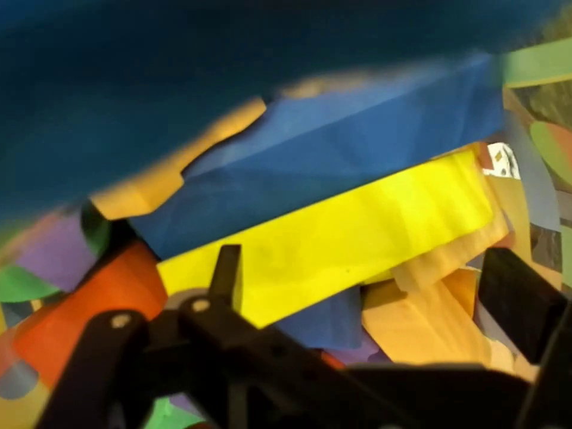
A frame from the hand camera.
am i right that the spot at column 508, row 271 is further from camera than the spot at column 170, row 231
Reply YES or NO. NO
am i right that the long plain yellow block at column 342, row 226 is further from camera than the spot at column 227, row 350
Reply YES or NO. YES
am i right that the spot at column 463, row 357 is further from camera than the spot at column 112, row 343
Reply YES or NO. YES
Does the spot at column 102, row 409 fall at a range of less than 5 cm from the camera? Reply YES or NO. NO
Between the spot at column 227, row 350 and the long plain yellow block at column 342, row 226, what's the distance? 10.1 cm
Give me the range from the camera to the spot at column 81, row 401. 8.1 cm
